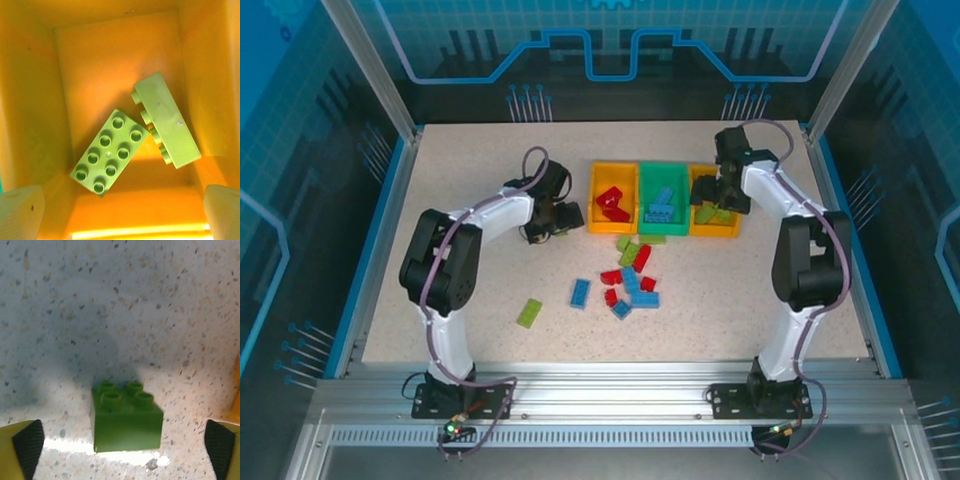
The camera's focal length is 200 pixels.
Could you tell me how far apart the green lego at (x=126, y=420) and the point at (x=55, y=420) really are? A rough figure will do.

2 in

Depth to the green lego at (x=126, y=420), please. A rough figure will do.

3 in

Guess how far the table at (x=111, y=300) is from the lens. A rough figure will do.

4 in

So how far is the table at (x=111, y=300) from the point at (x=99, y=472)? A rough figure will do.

4 in

